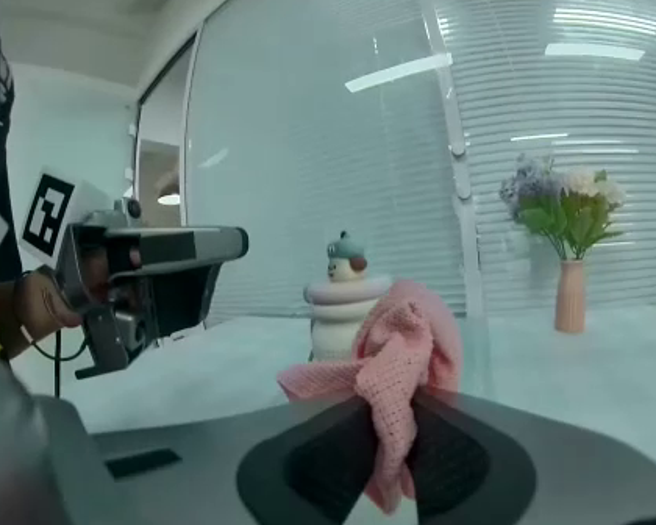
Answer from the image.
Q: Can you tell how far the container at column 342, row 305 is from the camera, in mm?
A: approx. 158 millimetres
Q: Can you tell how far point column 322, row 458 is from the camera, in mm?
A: approx. 65 millimetres
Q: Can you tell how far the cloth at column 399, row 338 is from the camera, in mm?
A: approx. 101 millimetres
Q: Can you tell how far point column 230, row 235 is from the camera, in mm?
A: approx. 181 millimetres
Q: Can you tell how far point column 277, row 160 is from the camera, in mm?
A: approx. 737 millimetres
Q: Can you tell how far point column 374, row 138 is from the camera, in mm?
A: approx. 557 millimetres
